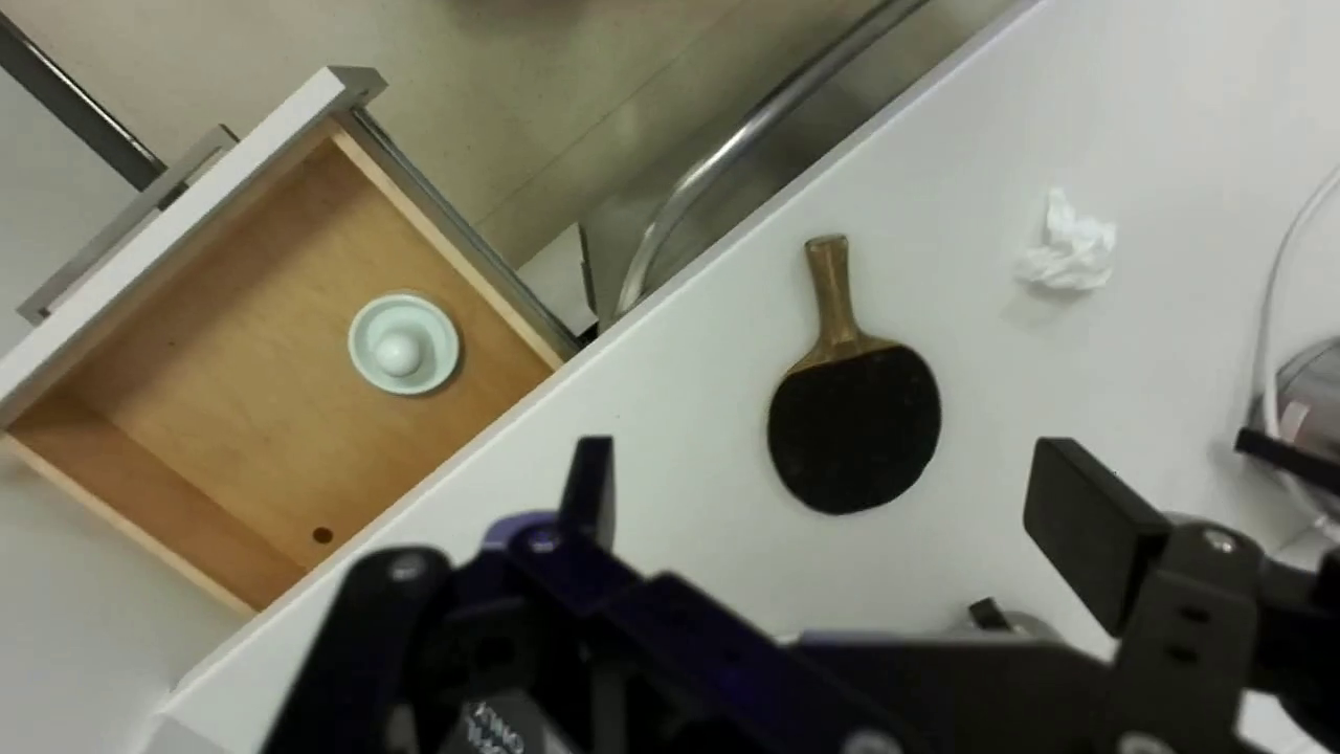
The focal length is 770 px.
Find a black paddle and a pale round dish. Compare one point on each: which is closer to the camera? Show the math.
Black paddle: at (853, 428), depth: about 65.2 cm
Pale round dish: at (444, 350), depth: about 74.6 cm
Depths: 65.2 < 74.6
Answer: black paddle
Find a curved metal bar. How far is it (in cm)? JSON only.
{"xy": [733, 147], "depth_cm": 68.5}
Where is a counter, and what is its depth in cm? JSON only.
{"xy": [671, 461], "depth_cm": 66.5}
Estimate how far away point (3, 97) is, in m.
1.255
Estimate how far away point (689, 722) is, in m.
0.082
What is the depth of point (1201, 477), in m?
0.717
